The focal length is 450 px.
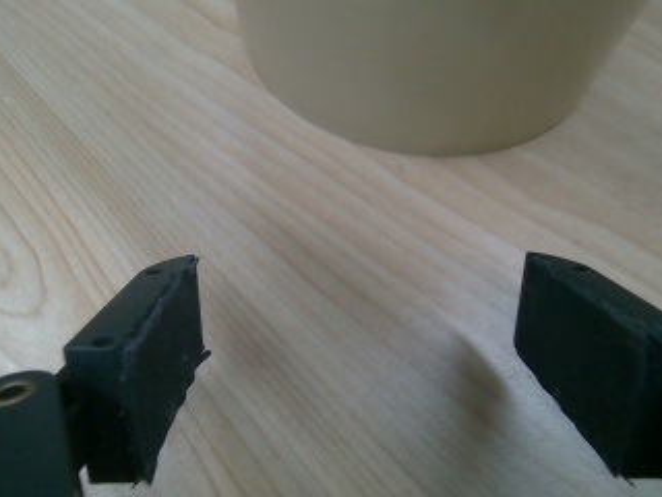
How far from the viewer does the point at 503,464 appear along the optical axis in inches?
3.97

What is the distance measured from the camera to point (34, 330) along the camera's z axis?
0.365 ft

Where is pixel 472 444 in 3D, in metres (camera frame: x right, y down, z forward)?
(0.032, 0.045, 0.103)

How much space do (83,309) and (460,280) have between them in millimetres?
100

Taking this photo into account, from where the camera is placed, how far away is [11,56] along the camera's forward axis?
0.529 ft

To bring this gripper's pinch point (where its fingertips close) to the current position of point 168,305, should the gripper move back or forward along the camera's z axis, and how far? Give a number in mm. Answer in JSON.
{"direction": "back", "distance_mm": 37}

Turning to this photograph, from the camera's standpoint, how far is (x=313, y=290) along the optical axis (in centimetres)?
12.0

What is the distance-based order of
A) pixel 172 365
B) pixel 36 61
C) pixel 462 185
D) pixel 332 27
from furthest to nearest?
pixel 36 61
pixel 462 185
pixel 332 27
pixel 172 365

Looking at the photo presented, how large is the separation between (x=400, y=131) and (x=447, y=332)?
62 mm

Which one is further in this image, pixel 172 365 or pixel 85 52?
pixel 85 52

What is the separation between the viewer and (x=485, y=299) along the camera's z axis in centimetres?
12.1

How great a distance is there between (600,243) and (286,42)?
109mm

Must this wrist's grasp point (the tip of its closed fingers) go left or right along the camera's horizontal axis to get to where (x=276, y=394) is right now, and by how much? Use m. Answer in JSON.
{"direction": "left", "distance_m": 0.019}

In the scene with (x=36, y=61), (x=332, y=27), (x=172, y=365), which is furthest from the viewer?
(x=36, y=61)

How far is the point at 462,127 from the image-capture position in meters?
0.135

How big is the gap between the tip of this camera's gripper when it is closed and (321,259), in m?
0.016

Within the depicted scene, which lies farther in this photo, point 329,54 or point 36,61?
point 36,61

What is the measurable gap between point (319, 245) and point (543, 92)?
78 mm

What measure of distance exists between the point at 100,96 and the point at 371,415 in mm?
137

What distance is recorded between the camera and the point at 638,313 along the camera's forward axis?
0.228 feet

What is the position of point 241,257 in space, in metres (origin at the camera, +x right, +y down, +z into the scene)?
(-0.025, 0.003, 0.124)

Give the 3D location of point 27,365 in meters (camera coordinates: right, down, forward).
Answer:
(-0.074, 0.029, 0.107)

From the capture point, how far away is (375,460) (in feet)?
0.329

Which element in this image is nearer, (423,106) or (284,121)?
(423,106)

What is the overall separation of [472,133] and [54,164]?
0.130 metres

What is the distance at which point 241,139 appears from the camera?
0.146 metres

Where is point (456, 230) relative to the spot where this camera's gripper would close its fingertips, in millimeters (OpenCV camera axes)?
(30, -14, 19)
